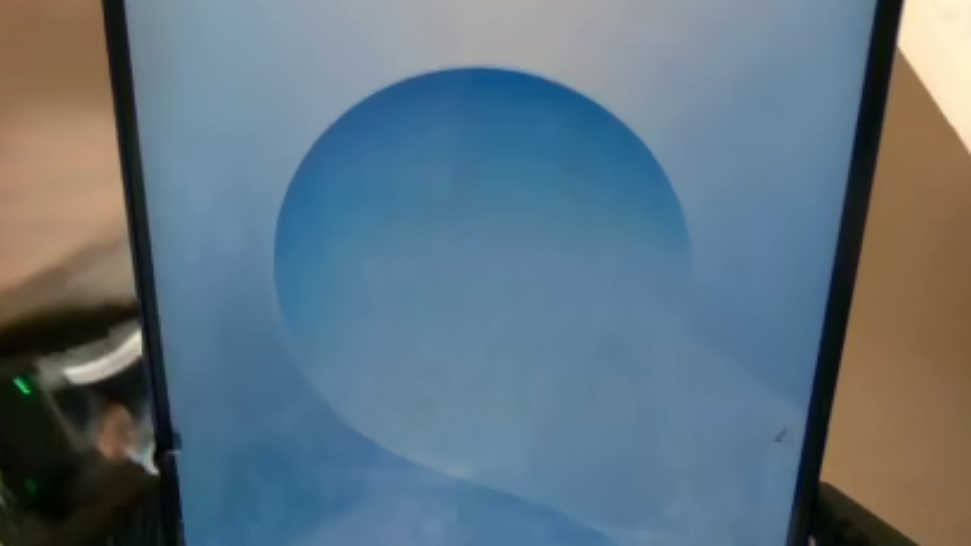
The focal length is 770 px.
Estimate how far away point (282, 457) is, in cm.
8.9
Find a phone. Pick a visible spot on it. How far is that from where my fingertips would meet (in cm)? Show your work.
Where the fingertips would meet: at (480, 521), depth ≈ 9.5 cm
Phone: at (499, 46), depth ≈ 7.4 cm
Ahead = object depth − fingertip depth = 7.4 − 9.5 = -2.1 cm
Right of the fingertips ≈ 0.2 cm
Down from the fingertips ≈ -5.3 cm
Straight-line distance = √(ahead² + right² + down²) = √((-2.1)² + 0.2² + (-5.3)²) = 5.7 cm
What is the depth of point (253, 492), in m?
0.09
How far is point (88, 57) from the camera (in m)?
0.27
